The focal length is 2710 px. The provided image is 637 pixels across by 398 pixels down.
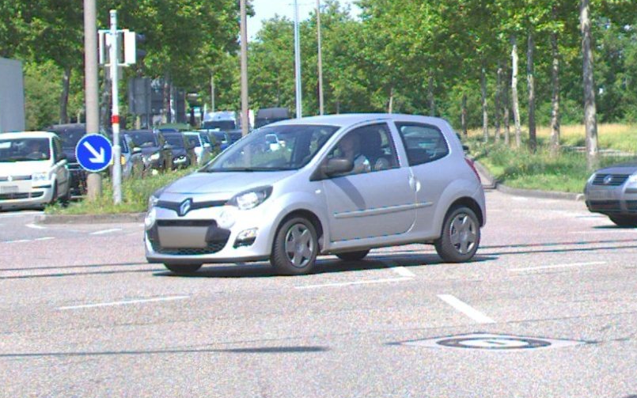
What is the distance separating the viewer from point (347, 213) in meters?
25.4

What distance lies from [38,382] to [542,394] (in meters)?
2.81

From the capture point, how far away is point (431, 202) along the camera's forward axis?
26.0 meters

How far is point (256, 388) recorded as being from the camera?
1439 centimetres

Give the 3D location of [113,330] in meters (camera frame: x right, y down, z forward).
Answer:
(-1.38, 0.88, 18.37)

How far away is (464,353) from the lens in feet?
53.8

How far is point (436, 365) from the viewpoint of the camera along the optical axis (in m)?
15.6

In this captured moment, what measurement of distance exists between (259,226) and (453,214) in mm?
2321

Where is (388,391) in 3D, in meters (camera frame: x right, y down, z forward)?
(0.37, 1.00, 14.14)

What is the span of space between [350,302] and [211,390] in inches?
257

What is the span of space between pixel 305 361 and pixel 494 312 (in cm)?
401

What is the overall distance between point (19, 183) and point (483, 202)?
2552 cm

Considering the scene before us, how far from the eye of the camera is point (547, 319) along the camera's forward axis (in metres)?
18.8

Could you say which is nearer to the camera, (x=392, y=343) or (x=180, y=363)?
(x=180, y=363)

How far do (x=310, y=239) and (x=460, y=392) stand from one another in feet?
35.8

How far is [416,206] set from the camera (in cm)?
2581

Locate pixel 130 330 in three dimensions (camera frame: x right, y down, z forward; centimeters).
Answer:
(-126, 88, 1837)

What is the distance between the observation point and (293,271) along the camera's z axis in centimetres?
2556

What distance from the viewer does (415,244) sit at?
26.0m
